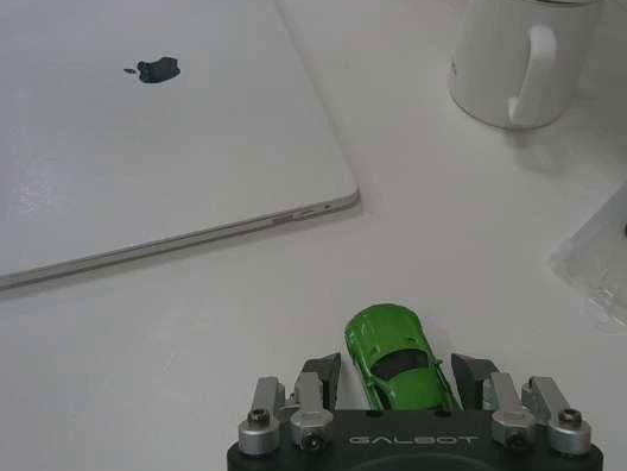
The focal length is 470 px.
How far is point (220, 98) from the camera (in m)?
0.323
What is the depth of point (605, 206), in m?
0.298
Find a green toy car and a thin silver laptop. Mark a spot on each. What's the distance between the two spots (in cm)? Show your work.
Green toy car: at (388, 349), depth ≈ 21.8 cm
Thin silver laptop: at (164, 123), depth ≈ 30.5 cm
Offset in the image plane ≈ 19.7 cm
Depth offset = 30.5 - 21.8 = 8.7 cm
Total distance = sqrt(offset in the image plane^2 + depth offset^2) = sqrt(19.7^2 + 8.7^2) = 21.5 cm
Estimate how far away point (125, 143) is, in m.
0.294
